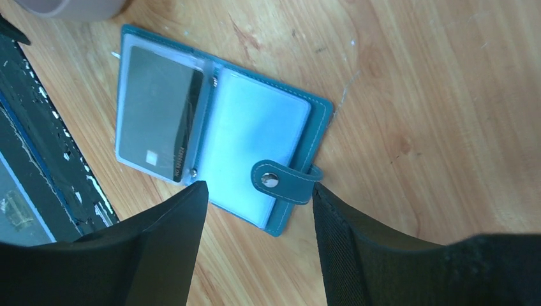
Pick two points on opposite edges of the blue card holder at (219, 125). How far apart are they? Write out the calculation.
True size ~ 15.1 cm
Edge pixels: (118, 97), (322, 176)
Size in the image = sqrt((322 - 118)**2 + (176 - 97)**2) = 219 px
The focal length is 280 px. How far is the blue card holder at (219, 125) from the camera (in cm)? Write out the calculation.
Distance = focal length * true size / size in the image = 280 * 15.1 / 219 = 19.3 cm
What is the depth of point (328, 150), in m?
0.170
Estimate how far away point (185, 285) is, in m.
0.111
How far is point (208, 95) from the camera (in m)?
0.182
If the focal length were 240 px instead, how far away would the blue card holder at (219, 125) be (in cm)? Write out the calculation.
Distance = focal length * true size / size in the image = 240 * 15.1 / 219 = 16.5 cm
